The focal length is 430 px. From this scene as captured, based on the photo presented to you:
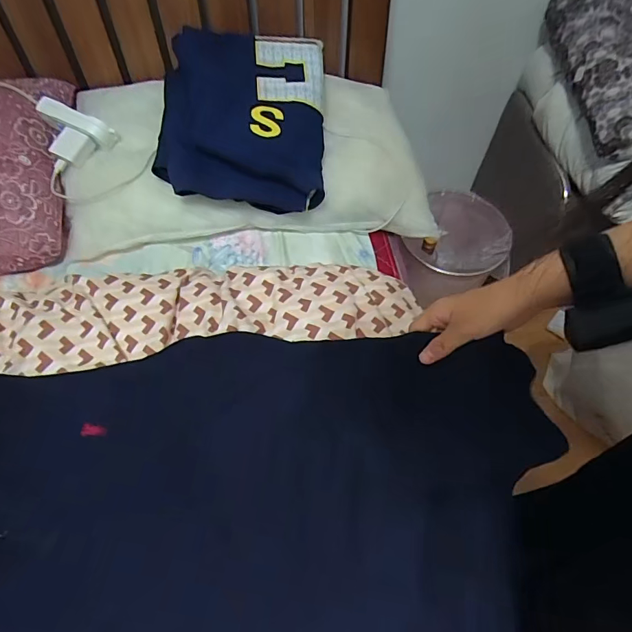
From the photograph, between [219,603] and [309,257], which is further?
[309,257]

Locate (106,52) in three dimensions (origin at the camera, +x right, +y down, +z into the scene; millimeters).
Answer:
(-365, -457, 752)

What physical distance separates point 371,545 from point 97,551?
230mm

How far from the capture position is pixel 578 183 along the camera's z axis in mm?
824

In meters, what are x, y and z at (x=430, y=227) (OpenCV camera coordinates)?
(0.195, -0.151, 0.743)

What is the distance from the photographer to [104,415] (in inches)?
17.01

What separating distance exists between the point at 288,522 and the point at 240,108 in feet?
1.782

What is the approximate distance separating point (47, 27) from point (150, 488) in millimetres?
776

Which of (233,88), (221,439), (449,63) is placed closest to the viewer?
(221,439)

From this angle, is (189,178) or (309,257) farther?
(309,257)

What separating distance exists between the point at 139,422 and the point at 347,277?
30.1 cm

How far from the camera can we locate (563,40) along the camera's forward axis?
0.816 m

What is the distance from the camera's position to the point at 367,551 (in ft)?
1.133

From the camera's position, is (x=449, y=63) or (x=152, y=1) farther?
(x=449, y=63)

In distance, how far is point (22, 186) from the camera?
62.3cm

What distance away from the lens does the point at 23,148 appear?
64.4cm

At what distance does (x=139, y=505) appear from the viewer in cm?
37.0

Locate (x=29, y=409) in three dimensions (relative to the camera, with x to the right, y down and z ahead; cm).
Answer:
(-29.8, 9.7, 44.5)

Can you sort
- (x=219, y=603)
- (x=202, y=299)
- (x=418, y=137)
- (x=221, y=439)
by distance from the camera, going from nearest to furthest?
(x=219, y=603) → (x=221, y=439) → (x=202, y=299) → (x=418, y=137)

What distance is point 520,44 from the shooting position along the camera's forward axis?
38.23 inches

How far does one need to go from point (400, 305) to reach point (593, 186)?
0.511m

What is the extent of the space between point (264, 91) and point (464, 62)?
57.4 cm

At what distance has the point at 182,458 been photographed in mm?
383
